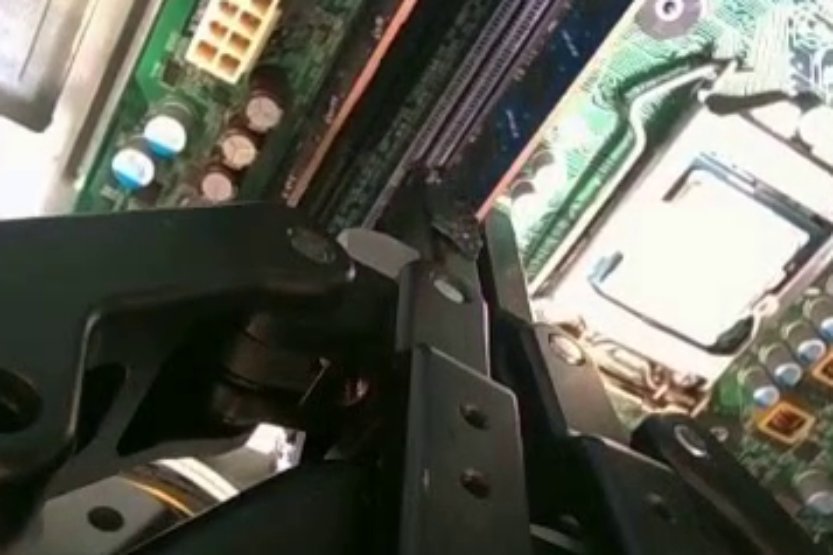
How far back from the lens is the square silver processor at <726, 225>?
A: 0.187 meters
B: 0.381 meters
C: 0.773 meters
A
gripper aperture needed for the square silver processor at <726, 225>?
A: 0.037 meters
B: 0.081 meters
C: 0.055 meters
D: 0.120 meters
C
